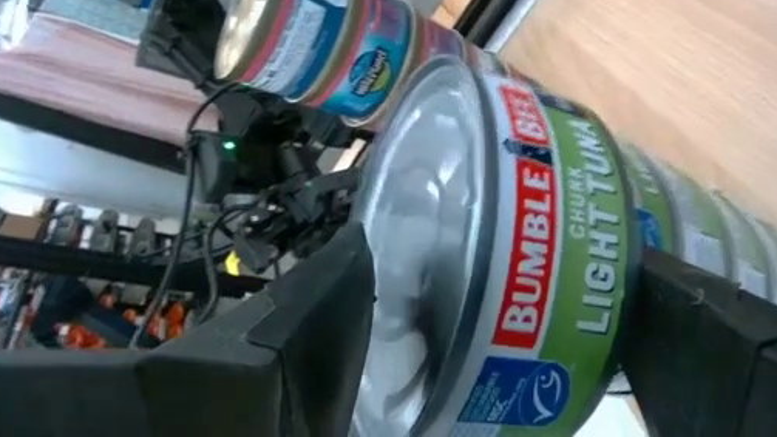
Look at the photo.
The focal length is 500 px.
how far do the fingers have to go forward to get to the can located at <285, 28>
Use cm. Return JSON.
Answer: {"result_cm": 15.5}
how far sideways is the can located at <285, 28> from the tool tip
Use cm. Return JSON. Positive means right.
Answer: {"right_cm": -8.7}
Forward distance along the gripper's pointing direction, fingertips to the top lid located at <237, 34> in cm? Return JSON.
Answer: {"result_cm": 17.7}
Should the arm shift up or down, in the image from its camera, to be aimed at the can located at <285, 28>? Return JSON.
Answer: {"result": "up"}
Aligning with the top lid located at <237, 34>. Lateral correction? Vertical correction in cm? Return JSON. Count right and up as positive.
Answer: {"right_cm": -12.0, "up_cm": 2.6}
